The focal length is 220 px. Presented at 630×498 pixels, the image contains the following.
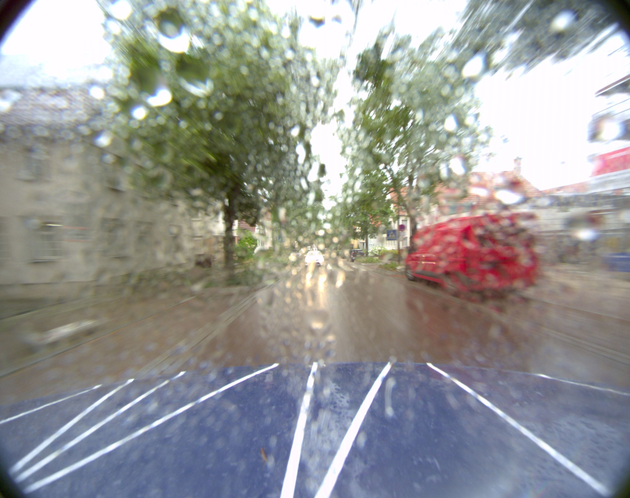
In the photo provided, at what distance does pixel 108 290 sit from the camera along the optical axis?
24.4 ft

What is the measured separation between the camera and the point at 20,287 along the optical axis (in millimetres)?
7205

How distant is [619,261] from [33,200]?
2041cm

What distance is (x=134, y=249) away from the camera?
9.37 metres

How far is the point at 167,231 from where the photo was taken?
38.2 feet

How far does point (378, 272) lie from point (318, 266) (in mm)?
6446

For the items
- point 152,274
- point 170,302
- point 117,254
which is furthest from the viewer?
point 152,274

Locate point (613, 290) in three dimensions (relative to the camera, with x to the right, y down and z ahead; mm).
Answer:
(9803, 1284, 7308)

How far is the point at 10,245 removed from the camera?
714 cm

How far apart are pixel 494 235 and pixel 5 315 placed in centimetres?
1425

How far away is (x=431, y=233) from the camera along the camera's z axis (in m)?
8.21

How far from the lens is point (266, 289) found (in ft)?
30.7

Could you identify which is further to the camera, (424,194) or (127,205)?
(424,194)

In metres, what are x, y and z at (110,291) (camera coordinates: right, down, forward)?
(-6.93, 1.34, 7.47)

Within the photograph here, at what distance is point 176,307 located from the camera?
660cm

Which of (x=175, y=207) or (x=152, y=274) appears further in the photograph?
(x=175, y=207)

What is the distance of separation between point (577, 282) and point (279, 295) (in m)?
11.6

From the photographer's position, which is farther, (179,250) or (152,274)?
(179,250)

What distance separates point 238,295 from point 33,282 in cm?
651

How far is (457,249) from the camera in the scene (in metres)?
6.47

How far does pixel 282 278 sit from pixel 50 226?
9253 mm

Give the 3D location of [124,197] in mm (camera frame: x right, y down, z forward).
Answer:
(-7777, -2196, 8981)

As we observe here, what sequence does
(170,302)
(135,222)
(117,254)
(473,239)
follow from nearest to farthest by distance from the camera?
(473,239) → (170,302) → (117,254) → (135,222)
